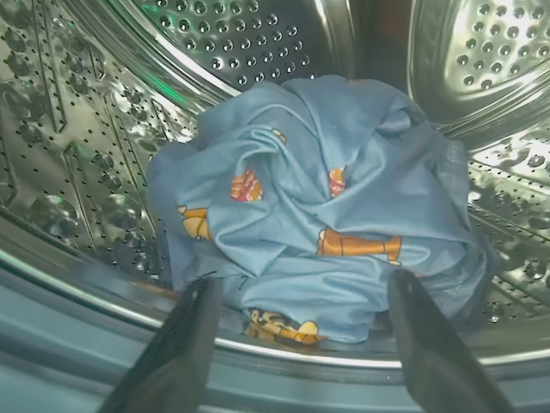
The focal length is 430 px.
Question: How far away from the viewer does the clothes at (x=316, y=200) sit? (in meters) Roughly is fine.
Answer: About 0.18 meters

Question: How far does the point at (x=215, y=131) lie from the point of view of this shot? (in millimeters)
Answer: About 183 millimeters

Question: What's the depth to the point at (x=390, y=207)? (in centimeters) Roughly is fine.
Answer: About 18 centimeters

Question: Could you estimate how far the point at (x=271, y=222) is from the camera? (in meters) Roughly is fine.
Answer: About 0.19 meters

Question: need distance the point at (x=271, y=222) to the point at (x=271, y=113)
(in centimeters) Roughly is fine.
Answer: About 5 centimeters

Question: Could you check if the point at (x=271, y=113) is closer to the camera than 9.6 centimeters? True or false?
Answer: False

